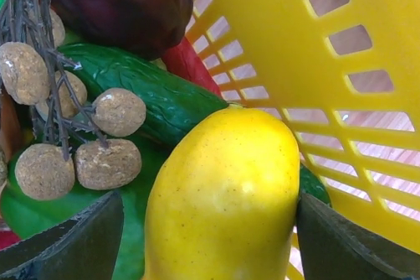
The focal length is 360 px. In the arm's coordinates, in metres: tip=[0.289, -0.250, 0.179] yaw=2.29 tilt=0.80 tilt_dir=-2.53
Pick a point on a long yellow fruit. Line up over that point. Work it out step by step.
Long yellow fruit: pixel (220, 229)
Going straight down, the gripper lands at: (209, 198)
Gap right in the image ≈ 0.001 m
Gap up in the image ≈ -0.005 m
Image right, in the arm's axes = (cos(yaw), sin(yaw)) = (cos(2.29), sin(2.29)) = (-0.659, 0.752)
Image up, in the arm's axes = (-sin(yaw), cos(yaw)) = (-0.752, -0.659)
Move = gap right × image right + gap up × image up = 0.001 × (-0.659, 0.752) + (-0.005) × (-0.752, -0.659) = (0.003, 0.004) m
Target = tip + move = (0.289, -0.250) + (0.003, 0.004) = (0.292, -0.246) m
Length of the move = √(0.003² + 0.004²) = 0.005 m
Lined up before moving (within 0.02 m)? 0.005 < 0.02, so yes
